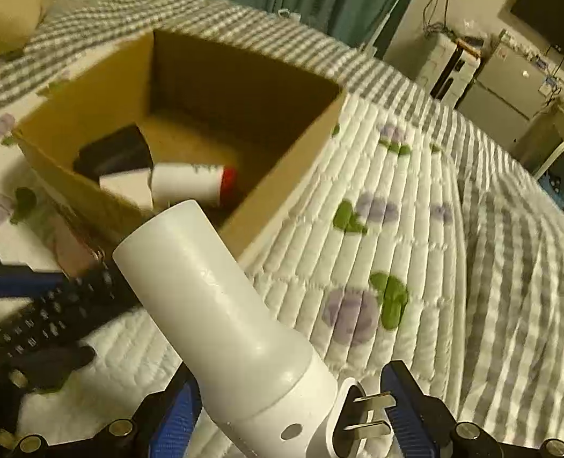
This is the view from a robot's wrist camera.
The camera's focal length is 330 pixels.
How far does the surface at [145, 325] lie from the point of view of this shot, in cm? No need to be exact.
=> 24 cm.
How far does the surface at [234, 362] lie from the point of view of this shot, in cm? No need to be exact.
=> 9 cm.
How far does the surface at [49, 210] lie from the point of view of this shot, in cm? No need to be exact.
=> 28 cm.
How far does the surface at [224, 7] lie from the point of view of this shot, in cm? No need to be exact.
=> 57 cm.
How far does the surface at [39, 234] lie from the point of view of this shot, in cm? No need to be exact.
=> 26 cm.
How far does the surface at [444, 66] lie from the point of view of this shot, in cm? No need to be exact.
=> 148 cm.
